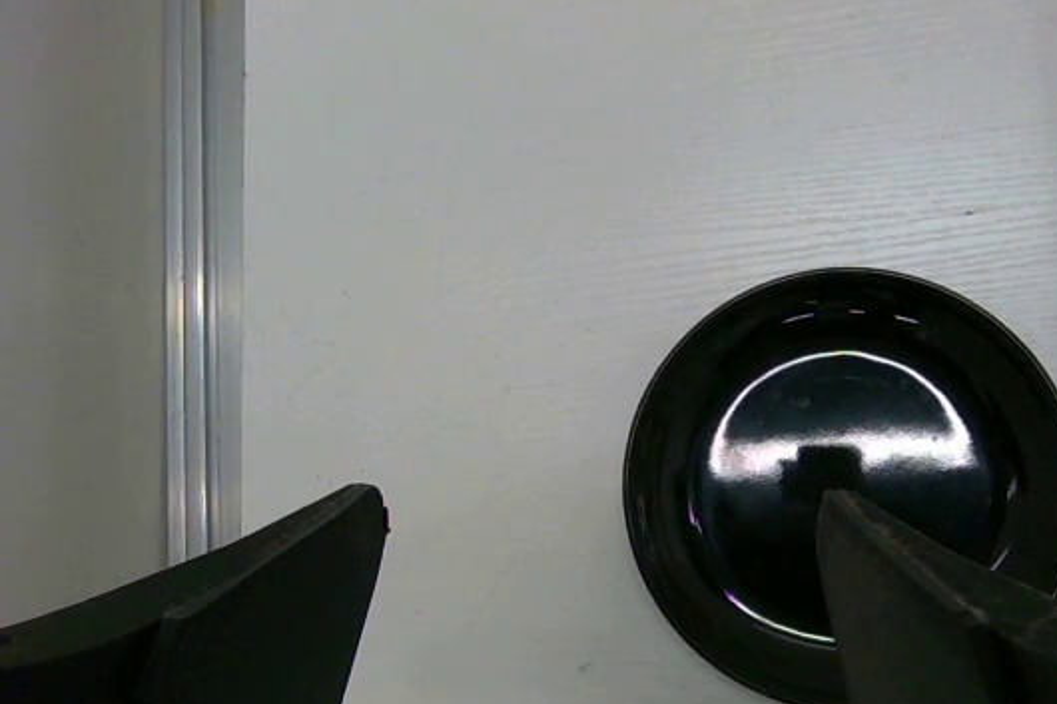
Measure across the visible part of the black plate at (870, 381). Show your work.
Physical size ≈ 15.1 cm
Opposite edges: (646, 584), (1040, 365)
Size in the image = √((1040 - 646)² + (584 - 365)²) = 451 px
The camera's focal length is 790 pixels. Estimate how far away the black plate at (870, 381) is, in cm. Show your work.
Distance from the camera = focal length · physical size / size in the image = 790 · 15.1 / 451 = 26.5 cm
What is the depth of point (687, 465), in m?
0.286
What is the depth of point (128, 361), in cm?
40.0
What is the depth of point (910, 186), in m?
0.283
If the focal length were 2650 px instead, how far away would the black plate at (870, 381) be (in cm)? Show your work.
Distance from the camera = focal length · physical size / size in the image = 2650 · 15.1 / 451 = 88.7 cm
